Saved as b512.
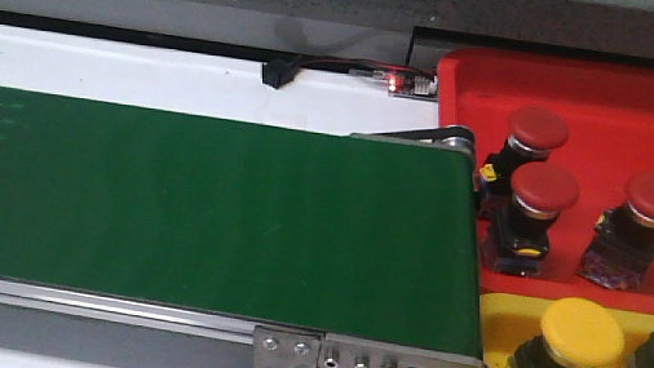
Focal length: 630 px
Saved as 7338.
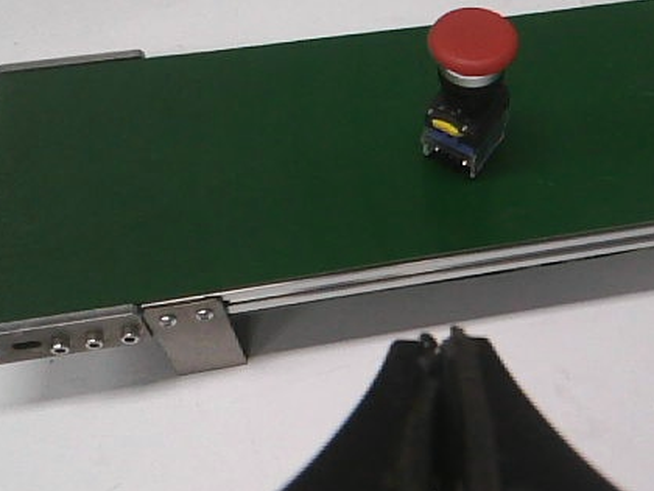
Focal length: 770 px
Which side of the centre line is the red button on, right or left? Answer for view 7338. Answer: Right
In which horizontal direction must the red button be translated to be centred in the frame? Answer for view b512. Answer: Left
